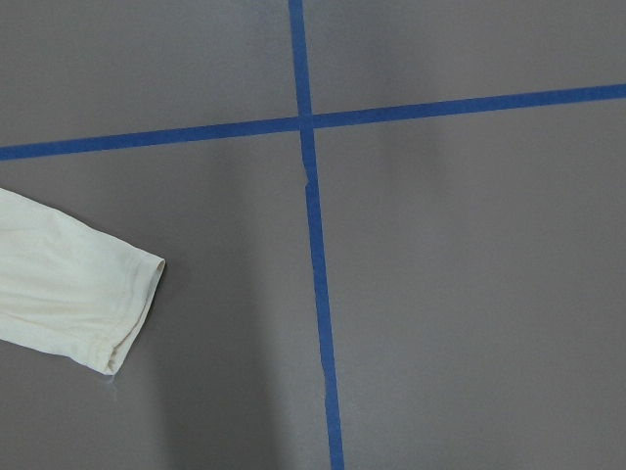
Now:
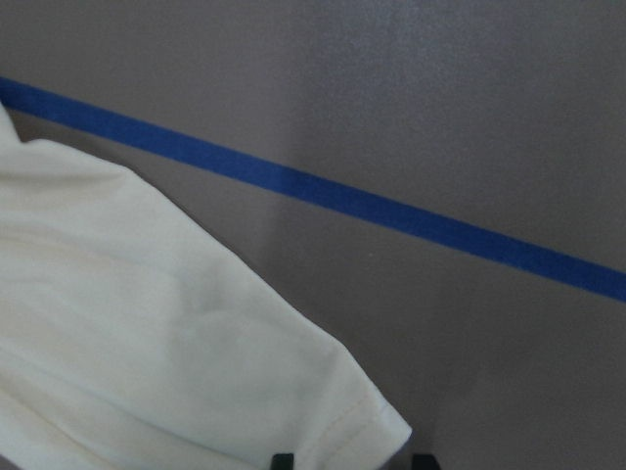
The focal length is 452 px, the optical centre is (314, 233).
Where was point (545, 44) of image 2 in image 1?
[155, 33]
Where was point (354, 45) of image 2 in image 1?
[70, 72]
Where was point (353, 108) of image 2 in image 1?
[81, 101]
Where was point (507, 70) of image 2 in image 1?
[143, 53]
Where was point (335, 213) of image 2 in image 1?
[94, 152]
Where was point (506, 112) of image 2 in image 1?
[150, 72]
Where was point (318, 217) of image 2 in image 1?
[87, 157]
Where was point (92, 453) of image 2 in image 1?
[31, 306]
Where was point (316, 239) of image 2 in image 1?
[90, 168]
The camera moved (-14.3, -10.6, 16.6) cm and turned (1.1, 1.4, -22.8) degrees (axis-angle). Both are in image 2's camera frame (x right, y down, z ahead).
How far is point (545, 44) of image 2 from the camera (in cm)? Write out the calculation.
Same point in image 1: (155, 33)
Lens distortion: small
With the camera's turn undone = (155, 33) rotated by (-1.1, -1.4, 22.8) degrees = (233, -6)
Disparity in x = 233 - 545 = -312 px
Pixels from centre = 233 - 314 = -81 px
Depth = (focal length * move right - pixels from centre * move ahead) / disparity = (452 * (-14.3) - (-81) * 16.6) / (-312) = (-6463.6 - (-1344.6)) / (-312) = -5119 / (-312) = 16.4 cm
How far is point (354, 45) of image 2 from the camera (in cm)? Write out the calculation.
Same point in image 1: (70, 72)
Lens distortion: small
With the camera's turn undone = (70, 72) rotated by (-1.1, -1.4, 22.8) degrees = (139, -4)
Disparity in x = 139 - 354 = -215 px
Pixels from centre = 139 - 314 = -175 px
Depth = (focal length * move right - pixels from centre * move ahead) / disparity = (452 * (-14.3) - (-175) * 16.6) / (-215) = (-6463.6 - (-2905)) / (-215) = -3558.6 / (-215) = 16.6 cm
